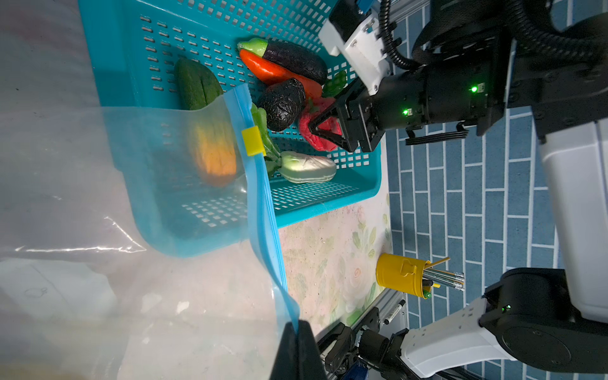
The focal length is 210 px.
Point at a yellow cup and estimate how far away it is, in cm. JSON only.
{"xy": [397, 269], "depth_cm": 56.4}
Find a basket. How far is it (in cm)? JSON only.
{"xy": [140, 34], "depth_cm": 21.7}
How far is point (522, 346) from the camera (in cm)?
23.8
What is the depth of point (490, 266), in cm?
57.3
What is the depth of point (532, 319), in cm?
23.7
